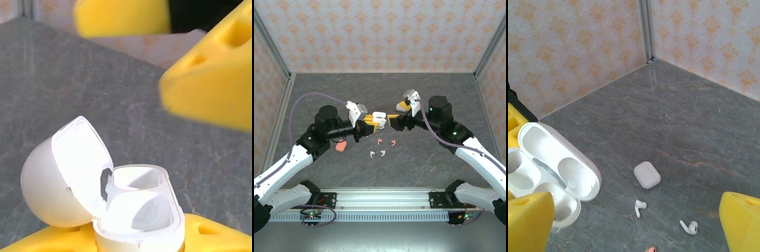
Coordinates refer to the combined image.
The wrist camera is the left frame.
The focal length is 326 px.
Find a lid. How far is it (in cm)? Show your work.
Pixel: (64, 176)
Edges: (43, 142), (96, 217)
Size in the image = sqrt((96 - 43)^2 + (217 - 142)^2) = 92 px
Real size: about 2.0 cm
Distance = focal length * real size / size in the image = 326 * 2.0 / 92 = 7.1 cm
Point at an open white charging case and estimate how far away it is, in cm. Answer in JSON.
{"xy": [137, 242], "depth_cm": 6.5}
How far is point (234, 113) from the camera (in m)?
0.105
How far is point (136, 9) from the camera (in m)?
0.179
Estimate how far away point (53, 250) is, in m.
0.069
